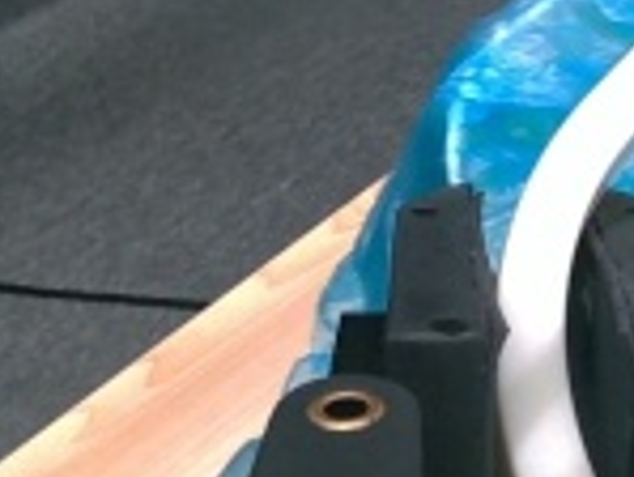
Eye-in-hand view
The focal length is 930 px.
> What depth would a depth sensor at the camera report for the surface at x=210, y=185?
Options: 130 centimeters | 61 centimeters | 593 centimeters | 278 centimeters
130 centimeters
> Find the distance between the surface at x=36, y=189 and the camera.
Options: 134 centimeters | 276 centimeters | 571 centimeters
134 centimeters
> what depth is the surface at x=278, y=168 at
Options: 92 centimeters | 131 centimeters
131 centimeters
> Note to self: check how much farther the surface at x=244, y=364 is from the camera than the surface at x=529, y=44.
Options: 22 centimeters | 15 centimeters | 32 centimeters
32 centimeters
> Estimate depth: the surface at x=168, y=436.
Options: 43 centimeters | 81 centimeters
43 centimeters
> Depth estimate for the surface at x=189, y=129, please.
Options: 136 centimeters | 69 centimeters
136 centimeters
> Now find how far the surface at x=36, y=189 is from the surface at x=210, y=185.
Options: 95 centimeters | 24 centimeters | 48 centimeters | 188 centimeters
24 centimeters
